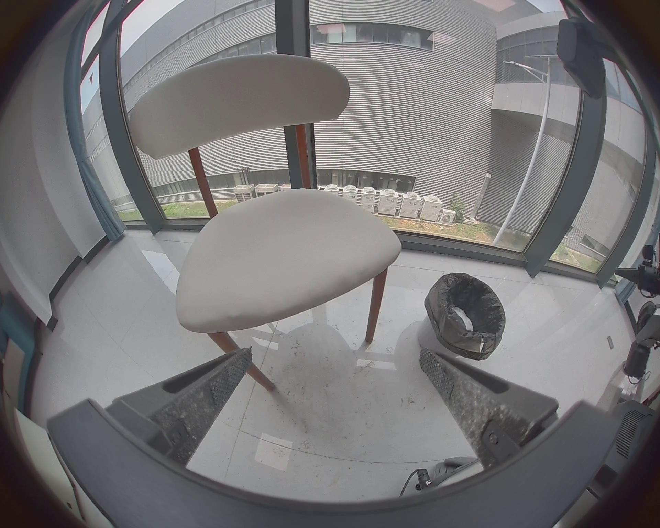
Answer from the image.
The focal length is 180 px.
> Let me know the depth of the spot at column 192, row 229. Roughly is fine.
About 1171mm from the camera.
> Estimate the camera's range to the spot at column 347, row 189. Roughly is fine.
872mm or so.
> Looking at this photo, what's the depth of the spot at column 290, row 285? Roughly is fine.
Around 233mm.
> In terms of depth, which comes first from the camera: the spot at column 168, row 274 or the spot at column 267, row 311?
It looks like the spot at column 267, row 311 is nearer.
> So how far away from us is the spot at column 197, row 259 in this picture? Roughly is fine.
It's roughly 275mm from the lens.
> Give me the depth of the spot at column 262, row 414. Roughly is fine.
428mm, roughly.
